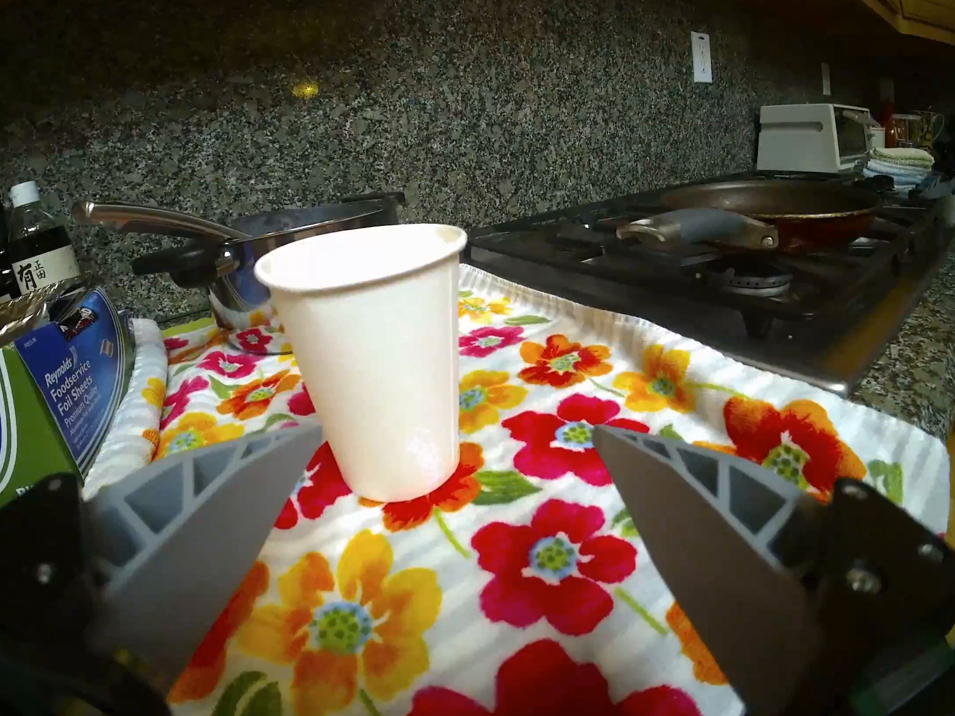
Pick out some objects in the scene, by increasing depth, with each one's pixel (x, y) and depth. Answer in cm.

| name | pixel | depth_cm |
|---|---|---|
| white paper cup | [369, 316] | 13.9 |
| frying pan | [788, 215] | 29.5 |
| stainless steel saucepan | [221, 259] | 30.2 |
| white toaster oven | [823, 137] | 86.9 |
| white wall outlet | [701, 62] | 86.9 |

